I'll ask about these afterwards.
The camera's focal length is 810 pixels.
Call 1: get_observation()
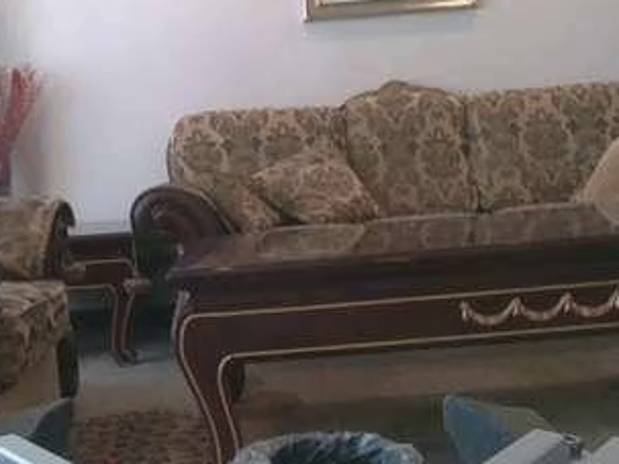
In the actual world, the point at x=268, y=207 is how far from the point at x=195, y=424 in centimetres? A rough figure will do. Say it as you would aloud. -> one hundred seventeen centimetres
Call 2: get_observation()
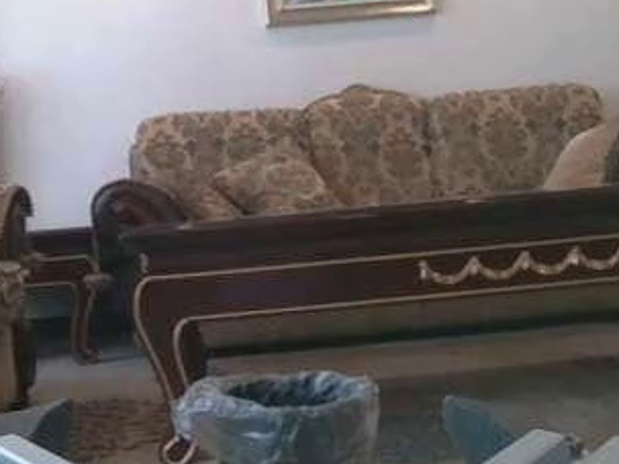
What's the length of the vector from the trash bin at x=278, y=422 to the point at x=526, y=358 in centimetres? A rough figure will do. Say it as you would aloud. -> one hundred sixty-five centimetres
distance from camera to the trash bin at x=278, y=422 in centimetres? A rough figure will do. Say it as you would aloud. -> one hundred eleven centimetres
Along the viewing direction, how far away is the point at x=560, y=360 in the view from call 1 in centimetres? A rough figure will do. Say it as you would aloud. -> two hundred seventy-nine centimetres
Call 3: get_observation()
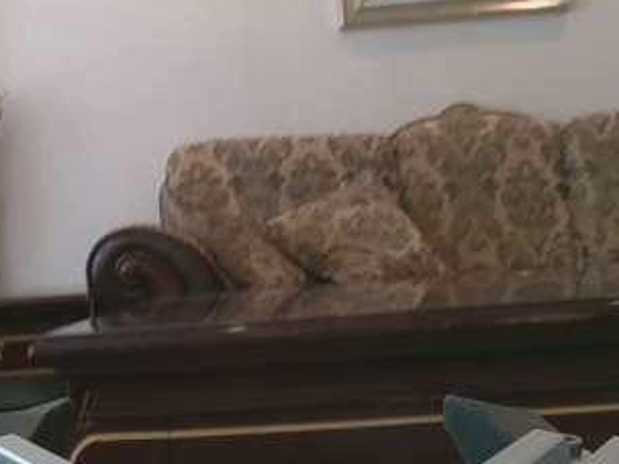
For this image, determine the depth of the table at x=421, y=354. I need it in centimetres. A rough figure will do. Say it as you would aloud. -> seventy-nine centimetres
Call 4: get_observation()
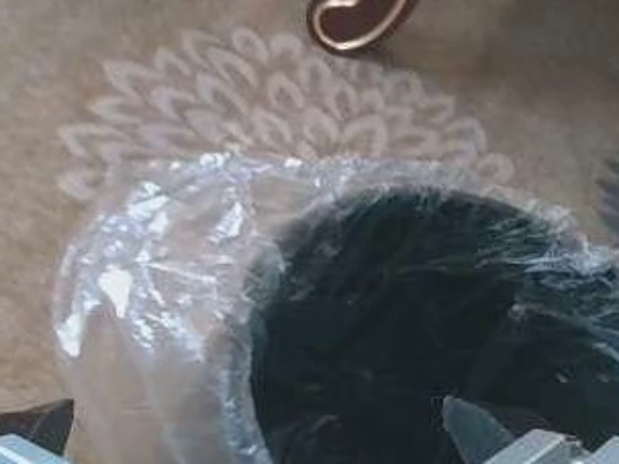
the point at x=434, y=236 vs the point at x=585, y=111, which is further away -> the point at x=585, y=111
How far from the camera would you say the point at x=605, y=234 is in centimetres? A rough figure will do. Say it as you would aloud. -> eighty-four centimetres
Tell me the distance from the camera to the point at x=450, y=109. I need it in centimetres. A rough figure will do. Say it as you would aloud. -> eighty-seven centimetres
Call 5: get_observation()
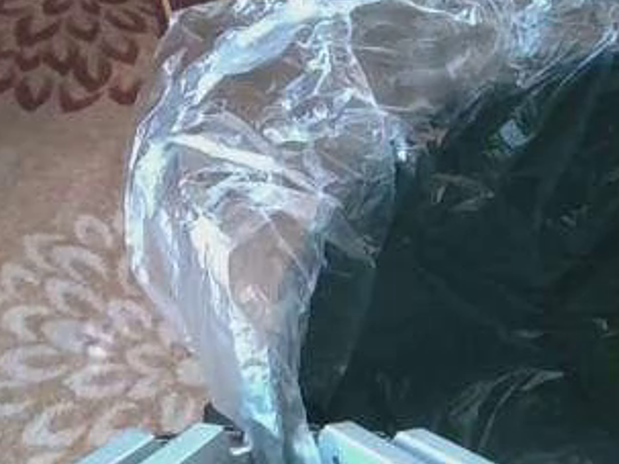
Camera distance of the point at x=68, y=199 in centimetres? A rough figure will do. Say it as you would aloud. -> eighty-five centimetres
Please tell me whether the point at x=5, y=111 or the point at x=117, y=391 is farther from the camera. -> the point at x=5, y=111
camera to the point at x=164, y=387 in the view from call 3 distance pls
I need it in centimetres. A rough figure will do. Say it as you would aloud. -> seventy-nine centimetres
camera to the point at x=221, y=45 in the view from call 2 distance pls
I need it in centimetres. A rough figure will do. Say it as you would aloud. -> three hundred eighty-six centimetres
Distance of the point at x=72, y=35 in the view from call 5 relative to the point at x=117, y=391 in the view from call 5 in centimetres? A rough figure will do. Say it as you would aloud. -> fifty-seven centimetres
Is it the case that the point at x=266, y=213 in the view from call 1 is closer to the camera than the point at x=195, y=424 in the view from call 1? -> no
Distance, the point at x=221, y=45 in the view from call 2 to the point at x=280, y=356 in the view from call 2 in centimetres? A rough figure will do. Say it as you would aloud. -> one hundred sixty-nine centimetres
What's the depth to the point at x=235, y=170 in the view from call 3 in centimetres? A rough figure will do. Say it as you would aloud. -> two hundred sixty-six centimetres
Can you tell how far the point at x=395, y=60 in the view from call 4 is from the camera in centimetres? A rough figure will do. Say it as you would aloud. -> ninety centimetres
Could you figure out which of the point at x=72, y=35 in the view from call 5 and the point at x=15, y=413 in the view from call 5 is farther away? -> the point at x=72, y=35 in the view from call 5
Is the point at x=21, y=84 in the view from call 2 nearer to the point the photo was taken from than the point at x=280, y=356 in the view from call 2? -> no
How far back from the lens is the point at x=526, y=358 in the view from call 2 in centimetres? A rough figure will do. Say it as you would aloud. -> two hundred fifty-nine centimetres
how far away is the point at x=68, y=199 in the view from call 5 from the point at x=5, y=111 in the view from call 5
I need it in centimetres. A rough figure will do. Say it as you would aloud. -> seventeen centimetres
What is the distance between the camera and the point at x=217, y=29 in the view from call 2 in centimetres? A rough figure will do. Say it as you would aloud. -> three hundred eighty-six centimetres
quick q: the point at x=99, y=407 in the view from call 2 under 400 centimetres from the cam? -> yes
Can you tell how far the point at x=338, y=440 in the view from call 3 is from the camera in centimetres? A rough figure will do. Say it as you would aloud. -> eighty centimetres
